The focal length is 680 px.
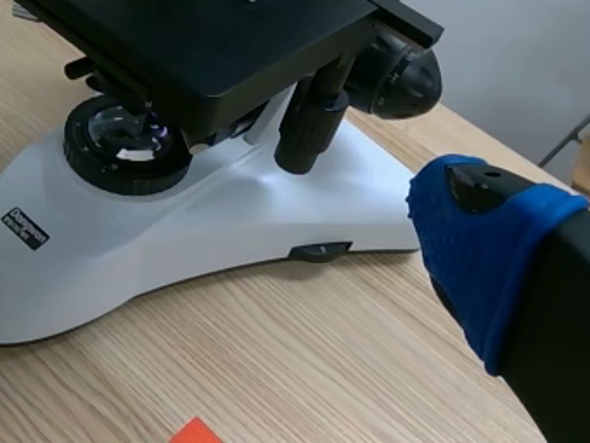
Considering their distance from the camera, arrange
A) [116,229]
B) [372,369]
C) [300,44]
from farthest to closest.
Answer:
[372,369]
[116,229]
[300,44]

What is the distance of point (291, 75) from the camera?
244 millimetres

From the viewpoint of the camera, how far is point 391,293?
43.9cm

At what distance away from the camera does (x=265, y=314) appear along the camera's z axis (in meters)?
0.395

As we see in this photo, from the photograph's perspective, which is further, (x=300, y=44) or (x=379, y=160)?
(x=379, y=160)

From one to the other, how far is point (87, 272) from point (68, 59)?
24.3 centimetres

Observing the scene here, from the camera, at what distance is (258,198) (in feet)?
1.221

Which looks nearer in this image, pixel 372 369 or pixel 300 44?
pixel 300 44

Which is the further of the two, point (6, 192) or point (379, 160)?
point (379, 160)

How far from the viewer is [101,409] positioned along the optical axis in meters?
0.325

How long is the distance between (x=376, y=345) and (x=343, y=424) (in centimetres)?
5.8

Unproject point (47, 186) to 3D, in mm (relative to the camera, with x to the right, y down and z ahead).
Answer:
(-120, -17, 320)

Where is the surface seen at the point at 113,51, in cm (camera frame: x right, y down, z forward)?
(-6.0, -5.6, 21.6)

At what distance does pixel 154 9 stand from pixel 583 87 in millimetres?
1445

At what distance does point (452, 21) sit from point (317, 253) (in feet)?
3.562

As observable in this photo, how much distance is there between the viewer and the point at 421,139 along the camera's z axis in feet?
1.864

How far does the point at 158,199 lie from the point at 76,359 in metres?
0.090

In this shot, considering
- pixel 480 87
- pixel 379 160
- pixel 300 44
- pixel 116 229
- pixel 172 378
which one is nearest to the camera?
pixel 300 44

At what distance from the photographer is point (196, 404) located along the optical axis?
0.344 m

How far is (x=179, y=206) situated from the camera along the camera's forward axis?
1.107 feet

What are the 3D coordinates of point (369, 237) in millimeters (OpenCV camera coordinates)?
(45, 10, 428)

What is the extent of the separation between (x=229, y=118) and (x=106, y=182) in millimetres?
118

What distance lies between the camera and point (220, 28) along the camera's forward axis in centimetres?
23.4
